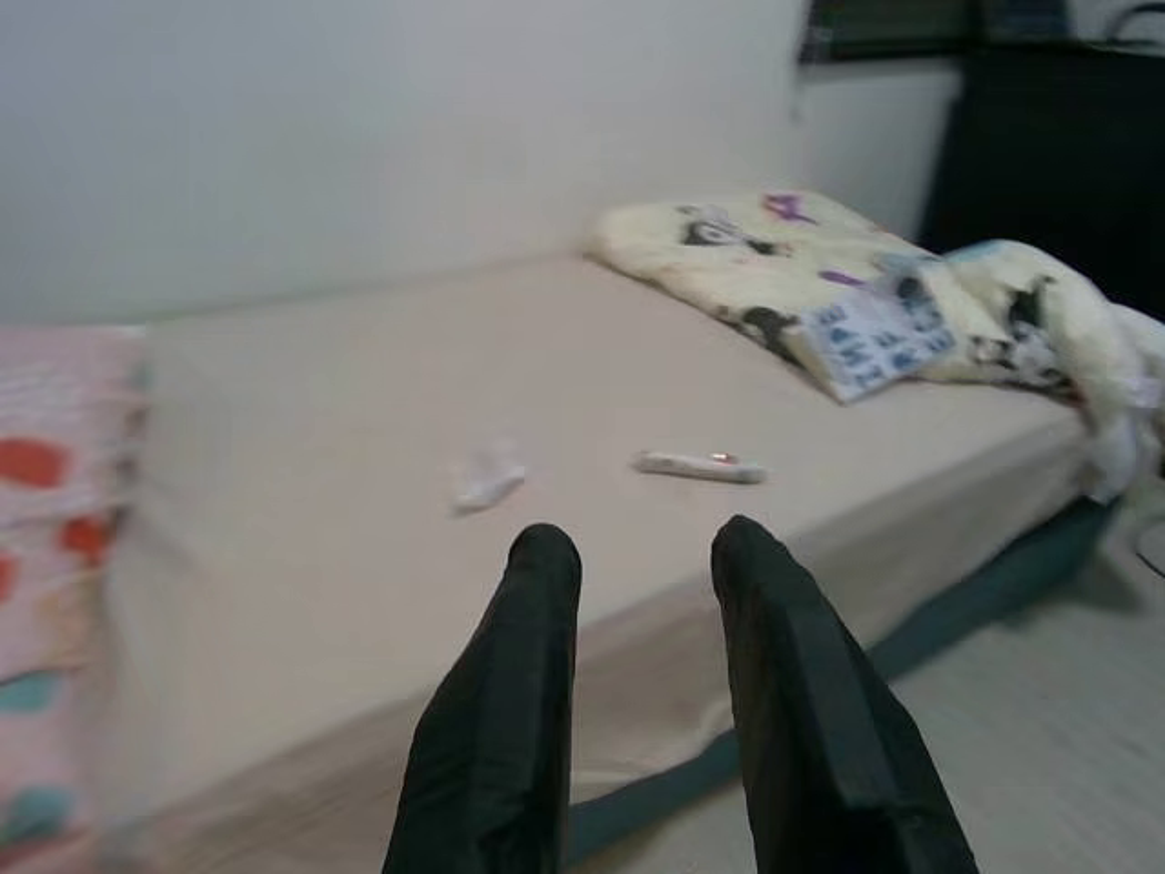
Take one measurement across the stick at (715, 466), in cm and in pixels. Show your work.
True span ≈ 15.6 cm
Edges: (634, 457), (765, 472)
Span in pixels = √((765 - 634)² + (472 - 457)²) = 132 px
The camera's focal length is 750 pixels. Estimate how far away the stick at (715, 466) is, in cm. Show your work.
Distance = focal length · true span / span in pixels = 750 · 15.6 / 132 = 88.6 cm
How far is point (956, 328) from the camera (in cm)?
107.4
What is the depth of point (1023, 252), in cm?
114.2
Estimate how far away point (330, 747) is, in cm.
63.0
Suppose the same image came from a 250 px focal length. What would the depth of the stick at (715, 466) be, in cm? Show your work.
Distance = focal length · true span / span in pixels = 250 · 15.6 / 132 = 29.5 cm
